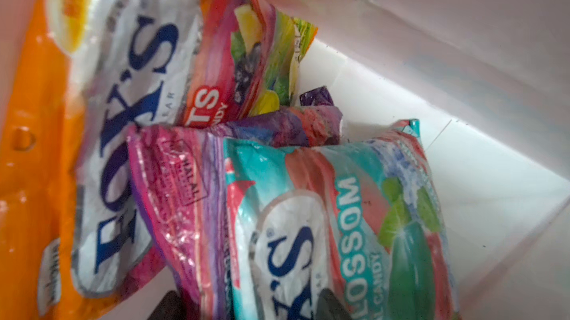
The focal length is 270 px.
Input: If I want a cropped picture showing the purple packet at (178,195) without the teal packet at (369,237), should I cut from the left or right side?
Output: right
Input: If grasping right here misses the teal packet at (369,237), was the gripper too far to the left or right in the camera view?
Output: left
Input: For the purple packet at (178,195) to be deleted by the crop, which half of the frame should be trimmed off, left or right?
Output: left
